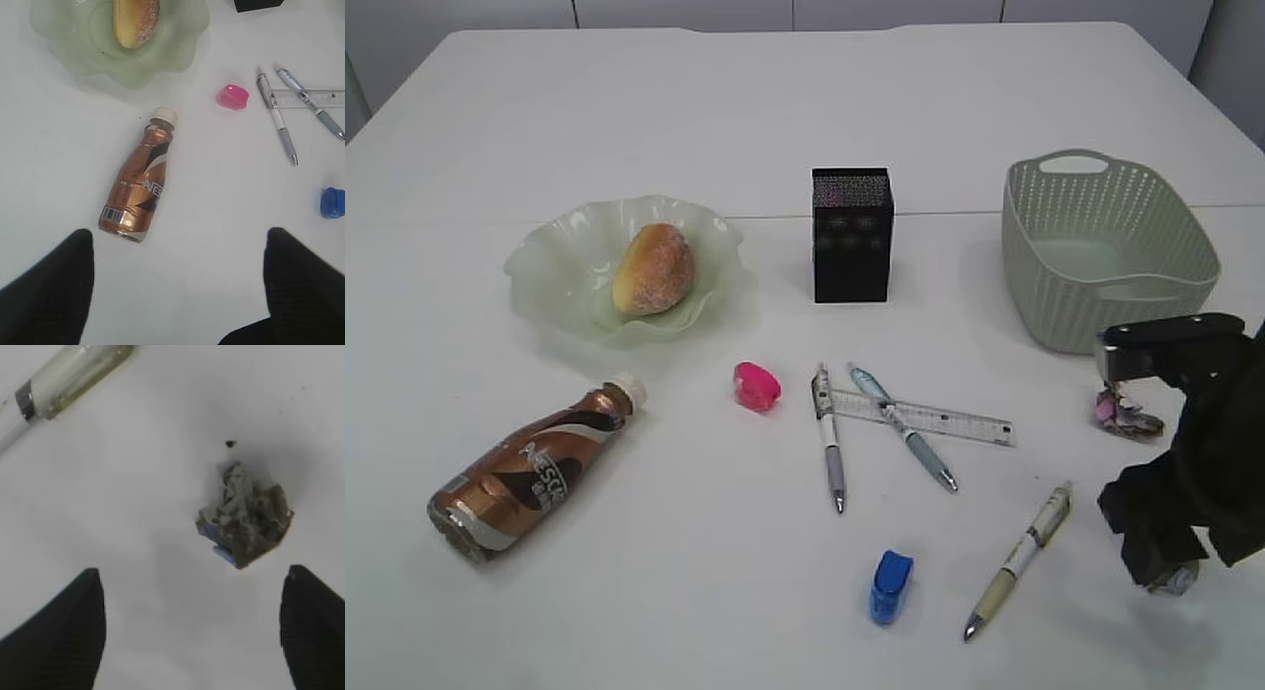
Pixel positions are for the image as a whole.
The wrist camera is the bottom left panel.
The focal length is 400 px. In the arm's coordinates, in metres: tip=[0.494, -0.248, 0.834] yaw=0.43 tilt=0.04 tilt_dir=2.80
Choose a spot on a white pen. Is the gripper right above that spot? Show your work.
White pen: at (39, 392)
Where the gripper would land: (191, 511)
Error right in the picture ≈ -0.054 m
Error up in the picture ≈ 0.048 m
Picture right, in the arm's axes = (cos(yaw), sin(yaw)) = (cos(0.43), sin(0.43)) = (0.909, 0.417)
Picture up, in the arm's axes = (-sin(yaw), cos(yaw)) = (-0.417, 0.909)
Move = error right × picture right + error up × picture up = -0.054 × (0.909, 0.417) + 0.048 × (-0.417, 0.909) = (-0.069, 0.021) m
Goal = tip + move = (0.494, -0.248) + (-0.069, 0.021) = (0.425, -0.227) m
Distance to move = √((-0.069)² + 0.021²) = 0.072 m
Lined up (within 0.02 m)? 0.072 ≥ 0.02, so no
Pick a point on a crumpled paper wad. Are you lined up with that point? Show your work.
Crumpled paper wad: at (246, 522)
Where the gripper would land: (191, 511)
Error right in the picture ≈ 0.019 m
Error up in the picture ≈ 0.008 m (measured in the arm's xy plane; from this camera angle, the point appears below the landing spot)
Picture right, in the arm's axes = (cos(yaw), sin(yaw)) = (cos(0.43), sin(0.43)) = (0.909, 0.417)
Picture up, in the arm's axes = (-sin(yaw), cos(yaw)) = (-0.417, 0.909)
Move = error right × picture right + error up × picture up = 0.019 × (0.909, 0.417) + 0.008 × (-0.417, 0.909) = (0.014, 0.015) m
Goal = tip + move = (0.494, -0.248) + (0.014, 0.015) = (0.508, -0.233) m
Distance to move = √(0.014² + 0.015²) = 0.021 m
Lined up (within 0.02 m)? 0.021 ≥ 0.02, so no
